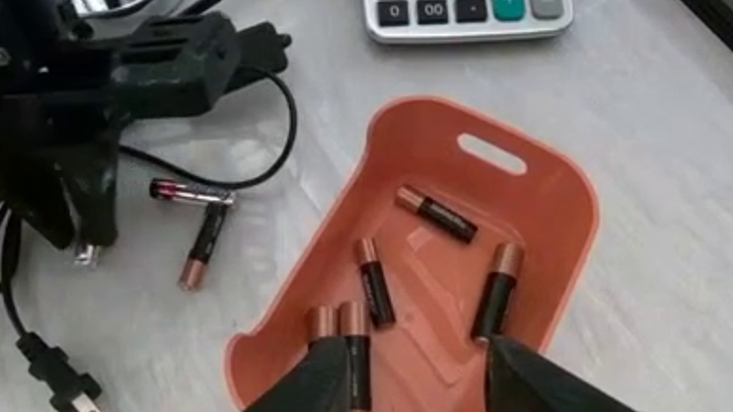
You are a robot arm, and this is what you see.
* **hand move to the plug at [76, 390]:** Left by 14 cm, down by 8 cm and forward by 13 cm
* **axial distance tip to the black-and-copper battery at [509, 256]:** 18 cm
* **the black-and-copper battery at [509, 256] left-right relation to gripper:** Right
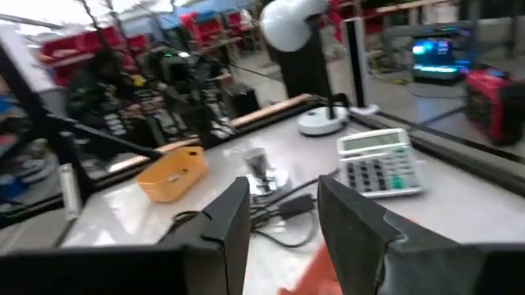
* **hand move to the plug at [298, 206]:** Right by 4 cm, down by 18 cm and forward by 26 cm
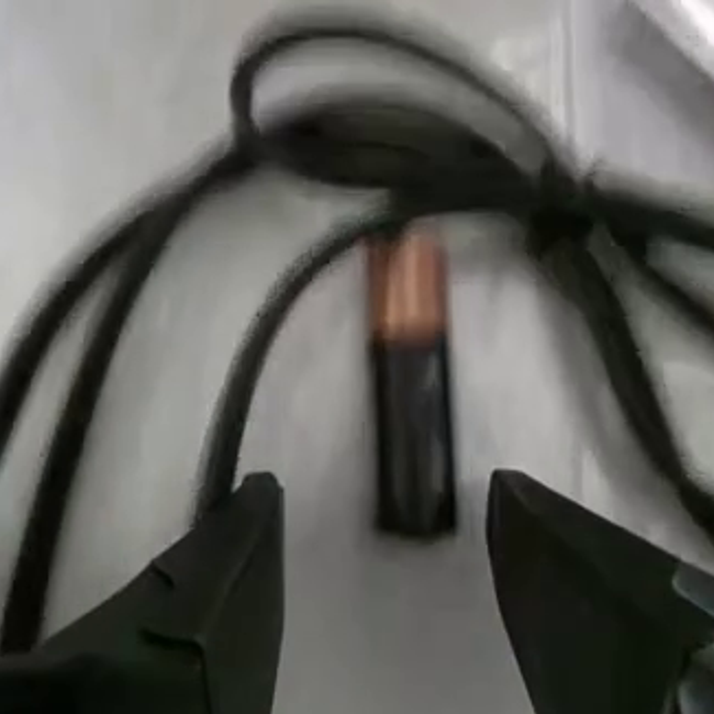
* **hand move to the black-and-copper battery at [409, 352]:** Right by 0 cm, up by 2 cm and forward by 2 cm
